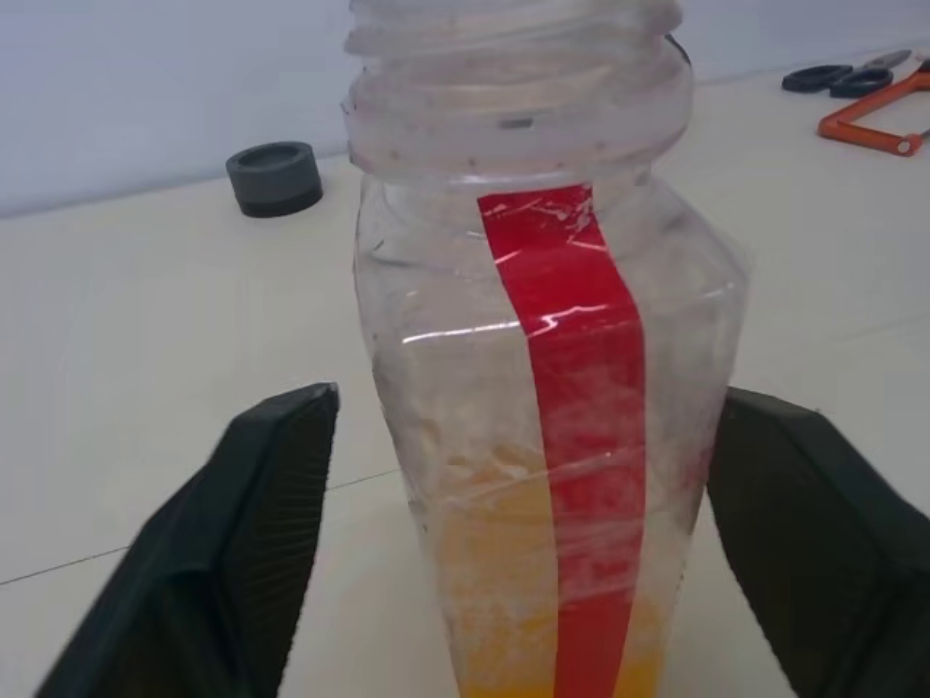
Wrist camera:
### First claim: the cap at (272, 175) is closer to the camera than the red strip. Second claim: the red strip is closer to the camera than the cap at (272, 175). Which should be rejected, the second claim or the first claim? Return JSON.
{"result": "the first claim"}

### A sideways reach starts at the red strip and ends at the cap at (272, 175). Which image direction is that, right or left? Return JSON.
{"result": "left"}

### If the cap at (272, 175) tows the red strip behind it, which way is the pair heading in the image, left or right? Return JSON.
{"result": "left"}

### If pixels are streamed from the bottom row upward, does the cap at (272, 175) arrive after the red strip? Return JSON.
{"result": "yes"}

